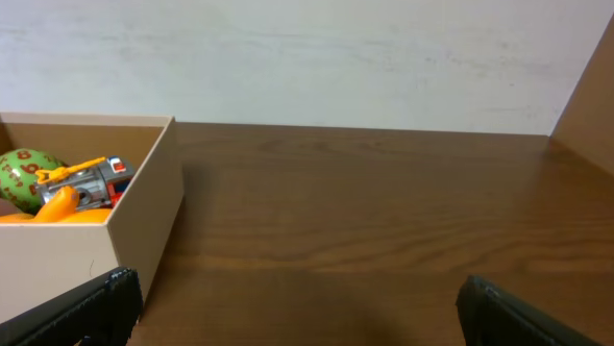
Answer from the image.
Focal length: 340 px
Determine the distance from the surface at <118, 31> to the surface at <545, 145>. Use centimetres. 77.2
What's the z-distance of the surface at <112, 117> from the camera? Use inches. 14.4
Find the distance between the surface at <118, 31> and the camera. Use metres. 0.533
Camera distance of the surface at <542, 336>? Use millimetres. 66
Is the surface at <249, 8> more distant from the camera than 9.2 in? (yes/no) yes
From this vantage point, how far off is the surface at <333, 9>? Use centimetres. 53.9
